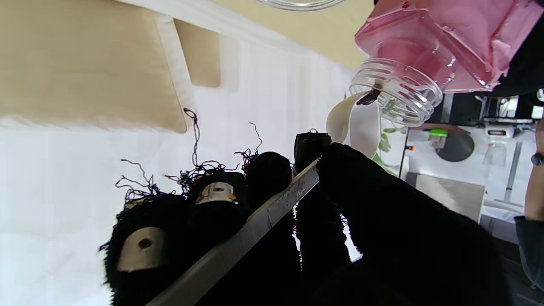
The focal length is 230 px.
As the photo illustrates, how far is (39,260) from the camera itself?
32.0 cm

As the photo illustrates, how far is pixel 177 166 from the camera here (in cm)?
43.8

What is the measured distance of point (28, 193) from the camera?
0.311m

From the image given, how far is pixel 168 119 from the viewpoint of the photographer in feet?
1.383

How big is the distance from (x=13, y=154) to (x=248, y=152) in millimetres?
378

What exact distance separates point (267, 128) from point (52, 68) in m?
0.400

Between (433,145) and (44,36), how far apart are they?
309.0 cm

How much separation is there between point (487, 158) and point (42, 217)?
289.8 centimetres

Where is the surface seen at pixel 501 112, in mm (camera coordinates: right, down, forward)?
(2040, -353, 1998)

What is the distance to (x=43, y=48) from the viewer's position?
31.8 centimetres

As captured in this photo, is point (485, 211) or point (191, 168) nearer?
point (191, 168)

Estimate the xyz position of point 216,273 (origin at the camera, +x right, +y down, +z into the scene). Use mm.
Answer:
(-14, 32, 62)

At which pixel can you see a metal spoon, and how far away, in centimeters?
(238, 238), 6.9 centimeters

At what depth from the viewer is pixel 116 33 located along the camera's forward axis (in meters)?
0.372

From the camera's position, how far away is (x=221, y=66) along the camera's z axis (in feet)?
1.611

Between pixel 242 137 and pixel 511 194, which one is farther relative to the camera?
pixel 511 194

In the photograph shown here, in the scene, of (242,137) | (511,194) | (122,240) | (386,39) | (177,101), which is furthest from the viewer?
(511,194)

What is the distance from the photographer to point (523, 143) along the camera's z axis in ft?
6.022
